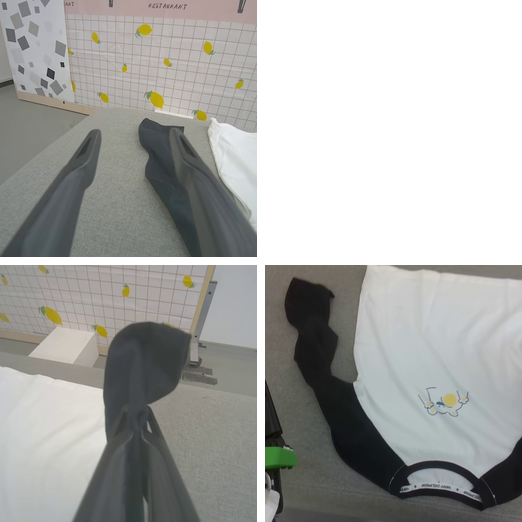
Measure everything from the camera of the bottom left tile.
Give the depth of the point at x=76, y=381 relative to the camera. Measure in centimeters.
39.4 cm or so.
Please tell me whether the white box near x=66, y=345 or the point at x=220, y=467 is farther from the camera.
The white box near x=66, y=345.
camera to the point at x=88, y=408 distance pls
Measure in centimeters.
It's 33.5 cm away.
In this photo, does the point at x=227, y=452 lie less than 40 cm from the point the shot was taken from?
yep
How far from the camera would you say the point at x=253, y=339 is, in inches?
Close to 35.0 in.
